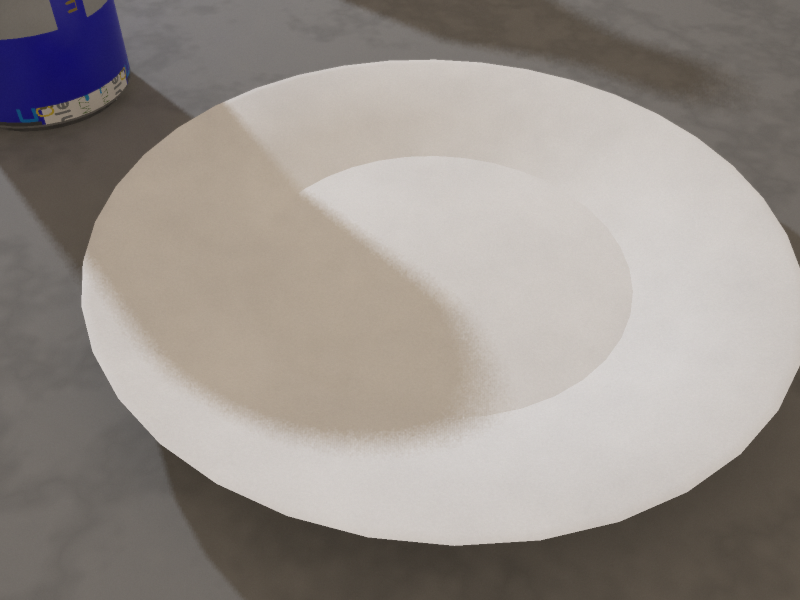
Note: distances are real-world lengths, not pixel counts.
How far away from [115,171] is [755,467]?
25.3cm

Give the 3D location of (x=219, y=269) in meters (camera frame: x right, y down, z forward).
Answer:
(-0.060, -0.010, 0.270)

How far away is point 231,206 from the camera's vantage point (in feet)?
0.958

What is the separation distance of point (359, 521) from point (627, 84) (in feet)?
0.876

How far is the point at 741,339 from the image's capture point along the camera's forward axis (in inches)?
9.41

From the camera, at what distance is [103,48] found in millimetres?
336

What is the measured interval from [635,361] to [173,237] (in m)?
0.156

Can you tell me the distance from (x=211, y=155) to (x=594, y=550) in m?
0.195

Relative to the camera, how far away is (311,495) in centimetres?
19.6

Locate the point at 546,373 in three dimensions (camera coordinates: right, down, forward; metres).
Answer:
(0.044, 0.022, 0.244)

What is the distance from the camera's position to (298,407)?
0.747ft

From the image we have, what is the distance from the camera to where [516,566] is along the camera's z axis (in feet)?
0.667

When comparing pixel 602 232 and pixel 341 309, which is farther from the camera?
pixel 602 232

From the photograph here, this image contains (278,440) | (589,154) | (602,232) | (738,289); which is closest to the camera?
(278,440)

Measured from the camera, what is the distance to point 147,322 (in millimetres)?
241

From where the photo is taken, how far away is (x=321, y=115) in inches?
12.91

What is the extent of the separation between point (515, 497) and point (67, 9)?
25.3cm

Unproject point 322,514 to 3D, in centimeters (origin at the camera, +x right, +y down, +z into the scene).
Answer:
(-1.8, 5.1, 19.0)

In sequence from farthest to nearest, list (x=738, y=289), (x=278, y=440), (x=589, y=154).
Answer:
(x=589, y=154) → (x=738, y=289) → (x=278, y=440)

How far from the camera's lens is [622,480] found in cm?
20.1

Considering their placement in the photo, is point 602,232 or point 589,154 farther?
point 589,154

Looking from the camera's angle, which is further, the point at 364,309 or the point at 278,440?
the point at 364,309

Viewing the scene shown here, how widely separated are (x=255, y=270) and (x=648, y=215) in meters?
0.141
